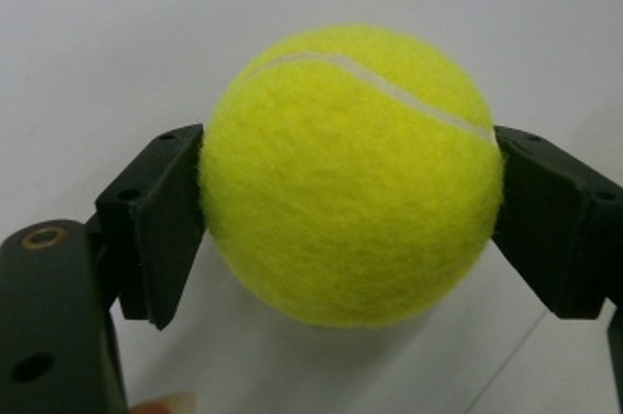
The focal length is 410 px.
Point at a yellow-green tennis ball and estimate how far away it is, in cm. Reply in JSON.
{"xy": [349, 175], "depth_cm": 7.5}
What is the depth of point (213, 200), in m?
0.091
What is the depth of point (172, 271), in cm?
8.5
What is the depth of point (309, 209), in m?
0.078
